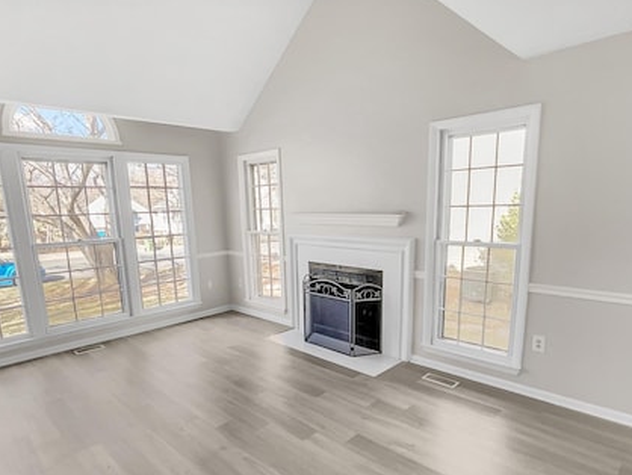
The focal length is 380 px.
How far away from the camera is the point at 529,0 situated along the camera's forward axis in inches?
82.4

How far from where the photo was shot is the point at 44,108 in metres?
3.49

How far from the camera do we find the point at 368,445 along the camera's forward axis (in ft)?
7.27

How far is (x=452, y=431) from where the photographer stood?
2.34m

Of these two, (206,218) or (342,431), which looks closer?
(342,431)

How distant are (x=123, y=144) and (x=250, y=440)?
360 cm

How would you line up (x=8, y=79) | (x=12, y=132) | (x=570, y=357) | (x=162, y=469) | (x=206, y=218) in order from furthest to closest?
(x=206, y=218), (x=12, y=132), (x=8, y=79), (x=570, y=357), (x=162, y=469)

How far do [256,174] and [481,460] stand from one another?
13.2 feet

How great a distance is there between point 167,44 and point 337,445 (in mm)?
3464

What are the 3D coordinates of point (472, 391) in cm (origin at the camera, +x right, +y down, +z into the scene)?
(124, 123, 287)

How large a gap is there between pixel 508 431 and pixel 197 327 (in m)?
3.62

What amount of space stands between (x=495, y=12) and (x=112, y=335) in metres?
4.57

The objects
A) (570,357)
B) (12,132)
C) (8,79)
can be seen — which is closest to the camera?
(570,357)

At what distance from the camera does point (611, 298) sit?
2437 mm

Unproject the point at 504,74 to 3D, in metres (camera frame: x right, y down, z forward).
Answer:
(1.31, -1.10, 2.84)

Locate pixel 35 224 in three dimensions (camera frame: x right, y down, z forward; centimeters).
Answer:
(-281, -9, 381)

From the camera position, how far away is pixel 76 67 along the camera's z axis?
3260mm

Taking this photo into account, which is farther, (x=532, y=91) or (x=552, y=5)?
(x=532, y=91)

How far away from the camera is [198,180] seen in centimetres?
509

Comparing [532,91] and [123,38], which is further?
[123,38]

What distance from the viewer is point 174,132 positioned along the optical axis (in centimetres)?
484

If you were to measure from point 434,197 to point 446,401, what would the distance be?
1628mm

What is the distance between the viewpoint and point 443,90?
10.3ft
